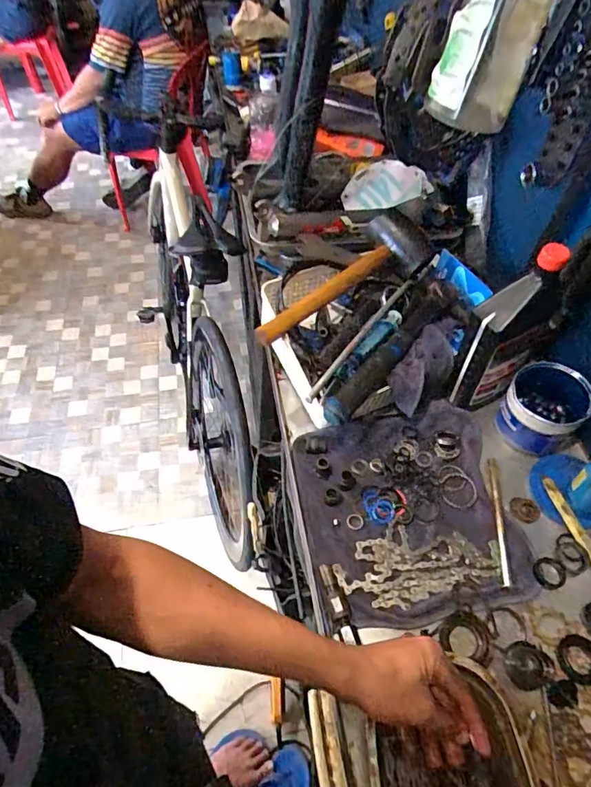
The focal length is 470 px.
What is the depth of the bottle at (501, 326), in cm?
63.9
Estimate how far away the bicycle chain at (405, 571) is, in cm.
57.1
